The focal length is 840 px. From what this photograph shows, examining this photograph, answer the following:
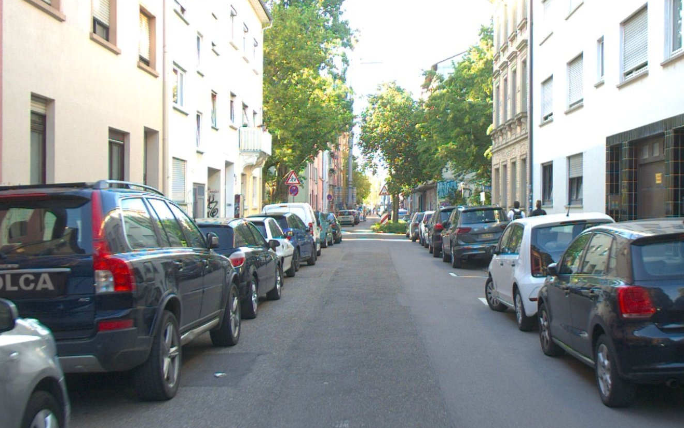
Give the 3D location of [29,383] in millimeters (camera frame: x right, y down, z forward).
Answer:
(-1547, 800, 4256)

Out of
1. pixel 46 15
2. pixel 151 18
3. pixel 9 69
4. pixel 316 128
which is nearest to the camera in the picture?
pixel 9 69

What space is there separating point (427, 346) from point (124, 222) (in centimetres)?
424

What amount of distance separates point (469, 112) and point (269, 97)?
12.5 m

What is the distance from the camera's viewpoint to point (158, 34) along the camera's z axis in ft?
76.7

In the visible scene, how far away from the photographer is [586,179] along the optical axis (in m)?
23.0

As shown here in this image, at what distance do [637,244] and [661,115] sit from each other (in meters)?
11.3

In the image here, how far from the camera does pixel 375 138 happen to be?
60.3m

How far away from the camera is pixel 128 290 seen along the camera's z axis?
639cm

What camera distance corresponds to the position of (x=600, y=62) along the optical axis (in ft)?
71.2

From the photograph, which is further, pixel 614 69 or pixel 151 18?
pixel 151 18

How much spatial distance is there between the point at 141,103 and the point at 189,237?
14.5 m

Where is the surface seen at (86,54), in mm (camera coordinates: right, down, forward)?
(-5320, -3167, 17784)

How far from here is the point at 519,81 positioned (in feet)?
110

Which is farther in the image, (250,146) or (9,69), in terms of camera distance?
(250,146)

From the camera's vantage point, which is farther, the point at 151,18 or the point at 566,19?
the point at 566,19

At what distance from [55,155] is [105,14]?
4505 millimetres

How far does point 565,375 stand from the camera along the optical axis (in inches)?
309

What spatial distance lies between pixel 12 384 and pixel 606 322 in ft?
15.8

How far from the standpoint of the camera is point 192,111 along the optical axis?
27801 mm

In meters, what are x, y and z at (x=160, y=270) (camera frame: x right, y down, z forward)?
(-1.44, 0.43, 6.77)

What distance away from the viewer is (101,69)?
738 inches

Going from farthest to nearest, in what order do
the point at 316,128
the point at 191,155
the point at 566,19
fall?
1. the point at 316,128
2. the point at 191,155
3. the point at 566,19
